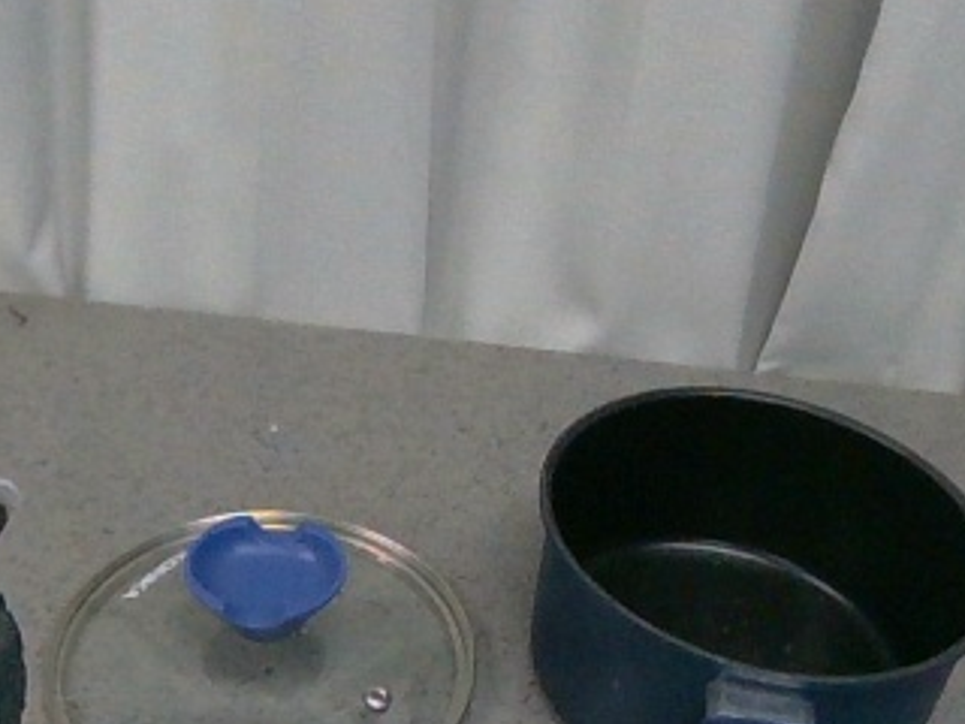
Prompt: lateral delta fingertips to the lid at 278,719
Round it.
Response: 0.06 meters left

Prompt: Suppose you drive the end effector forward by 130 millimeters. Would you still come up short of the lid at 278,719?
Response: yes

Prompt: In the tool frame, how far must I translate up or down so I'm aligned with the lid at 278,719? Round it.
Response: 0.27 meters down

